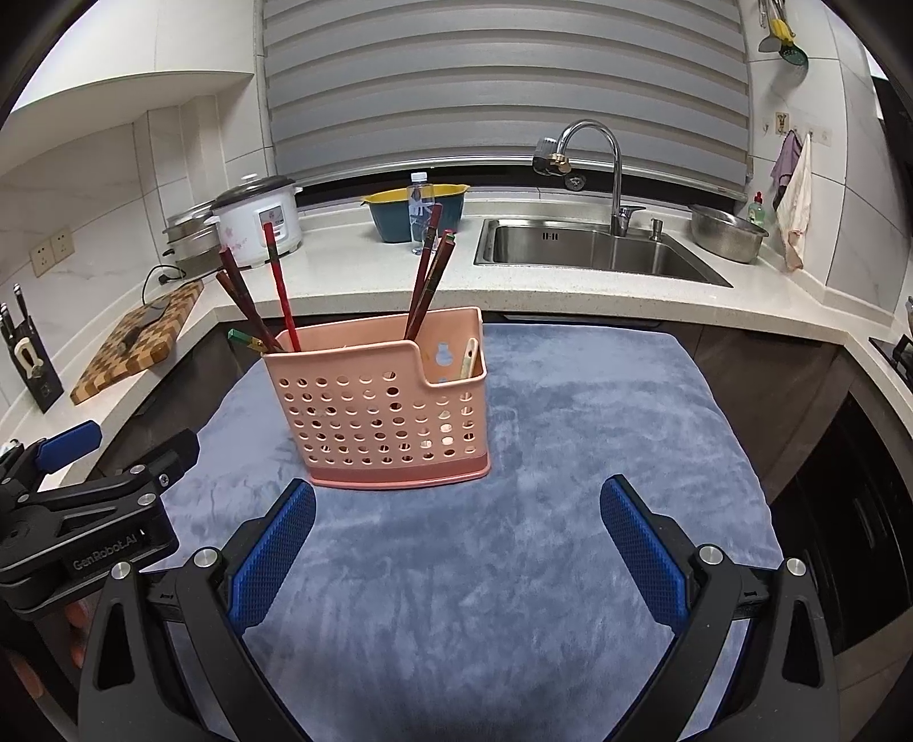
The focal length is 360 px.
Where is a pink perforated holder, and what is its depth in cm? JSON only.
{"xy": [378, 408], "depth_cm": 28.2}
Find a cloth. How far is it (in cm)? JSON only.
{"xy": [483, 609], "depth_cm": 22.8}
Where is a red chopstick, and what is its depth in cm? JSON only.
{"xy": [274, 258], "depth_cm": 27.4}
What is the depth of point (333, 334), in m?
0.313
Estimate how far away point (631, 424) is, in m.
0.359
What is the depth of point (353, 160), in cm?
96.6
